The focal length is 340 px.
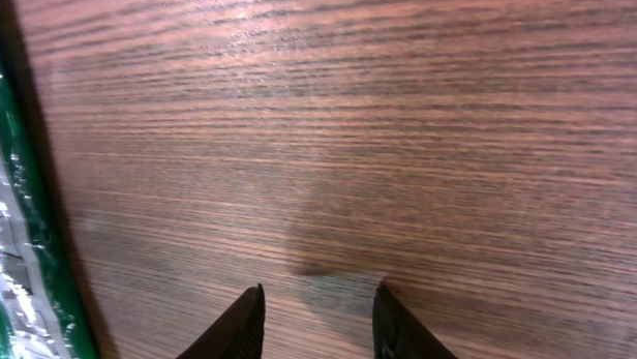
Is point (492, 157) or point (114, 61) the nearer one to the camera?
point (492, 157)

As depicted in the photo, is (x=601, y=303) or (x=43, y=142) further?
(x=43, y=142)

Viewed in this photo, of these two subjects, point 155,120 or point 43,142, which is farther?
point 43,142

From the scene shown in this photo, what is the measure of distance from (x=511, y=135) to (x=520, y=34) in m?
0.019

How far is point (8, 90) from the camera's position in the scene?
116 millimetres

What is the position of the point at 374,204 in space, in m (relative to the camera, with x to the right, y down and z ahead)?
(0.014, 0.006, 0.085)

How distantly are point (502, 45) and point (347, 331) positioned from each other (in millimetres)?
88

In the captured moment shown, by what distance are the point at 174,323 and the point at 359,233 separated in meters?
0.098

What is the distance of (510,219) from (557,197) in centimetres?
1.0

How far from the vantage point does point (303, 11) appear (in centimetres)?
7.5

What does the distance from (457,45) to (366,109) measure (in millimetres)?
23

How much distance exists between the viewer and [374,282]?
0.094m

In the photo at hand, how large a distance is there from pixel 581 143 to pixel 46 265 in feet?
0.621

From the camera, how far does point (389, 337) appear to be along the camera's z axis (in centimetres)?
7.5

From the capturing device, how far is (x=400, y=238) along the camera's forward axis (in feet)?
0.282

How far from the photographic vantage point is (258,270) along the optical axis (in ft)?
0.359

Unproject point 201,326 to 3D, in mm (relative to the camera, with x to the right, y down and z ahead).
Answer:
(-47, 59, 133)

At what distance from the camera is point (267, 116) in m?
0.088

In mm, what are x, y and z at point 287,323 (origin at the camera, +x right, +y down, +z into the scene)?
(-10, 49, 113)

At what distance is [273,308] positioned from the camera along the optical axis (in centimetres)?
11.3

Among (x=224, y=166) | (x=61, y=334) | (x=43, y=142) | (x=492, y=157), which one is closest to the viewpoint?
(x=492, y=157)

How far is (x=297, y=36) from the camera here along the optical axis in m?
0.077

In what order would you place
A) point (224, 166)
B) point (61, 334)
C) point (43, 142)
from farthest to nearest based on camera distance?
point (61, 334) > point (43, 142) > point (224, 166)
